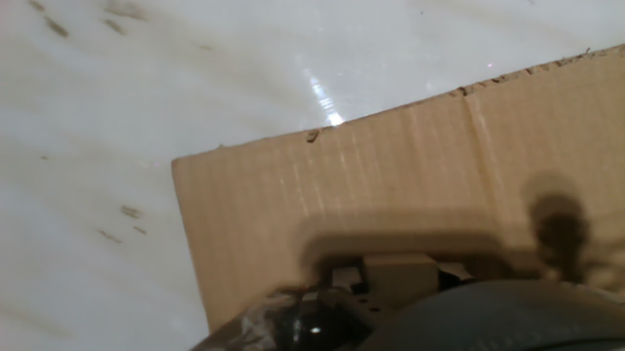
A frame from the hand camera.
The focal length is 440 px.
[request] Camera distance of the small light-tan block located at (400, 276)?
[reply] 6.3 inches.
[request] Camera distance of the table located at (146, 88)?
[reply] 9.0 inches.
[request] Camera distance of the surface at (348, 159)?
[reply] 8.6 inches.
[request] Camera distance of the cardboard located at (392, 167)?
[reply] 8.6 inches.
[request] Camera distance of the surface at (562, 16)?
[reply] 8.8 inches.
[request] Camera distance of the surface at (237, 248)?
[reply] 8.5 inches.
